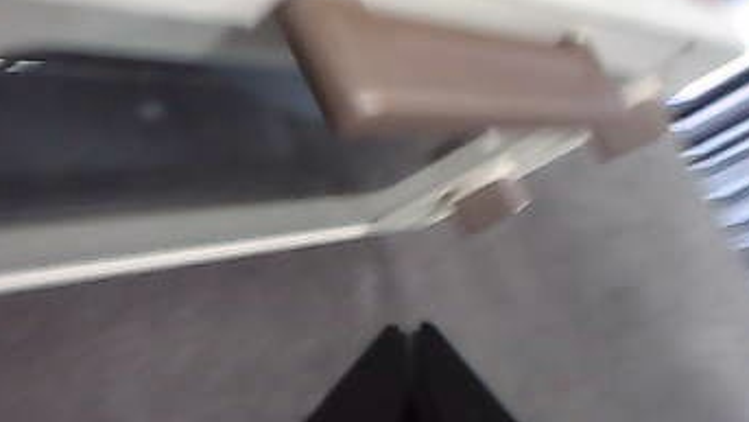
Q: left/right distance from the fingertips to the handle at column 440, row 75
I need it in metres.
A: right: 0.005 m
Q: Is the handle at column 440, row 75 still farther away than 0.2 m along the line the tool tip is pointing? Write 1 for yes and 0 for no.
A: 0
